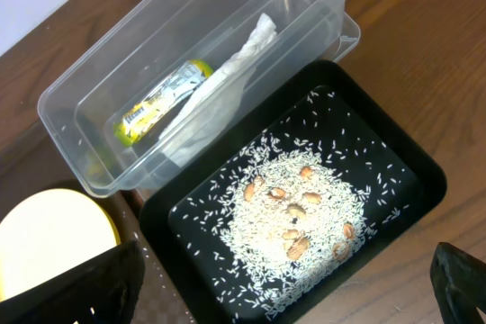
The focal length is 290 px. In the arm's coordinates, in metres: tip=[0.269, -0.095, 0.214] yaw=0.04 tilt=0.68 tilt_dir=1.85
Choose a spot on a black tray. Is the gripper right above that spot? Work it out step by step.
Black tray: at (320, 98)
Going straight down, the gripper lands at: (323, 240)
Gap right in the picture: about 0.000 m
Gap up in the picture: about 0.158 m
Picture right, in the arm's axes = (cos(yaw), sin(yaw)) = (cos(0.04), sin(0.04)) = (0.999, 0.040)
Picture up, in the arm's axes = (-sin(yaw), cos(yaw)) = (-0.040, 0.999)
Move = gap right * picture right + gap up * picture up = 0.000 * (0.999, 0.040) + 0.158 * (-0.040, 0.999) = (-0.006, 0.158) m
Target = tip + move = (0.269, -0.095) + (-0.006, 0.158) = (0.263, 0.063) m
Distance to move = sqrt((-0.006)^2 + 0.158^2) = 0.158 m
Lined up (within 0.02 m)? 0.158 >= 0.02, so no
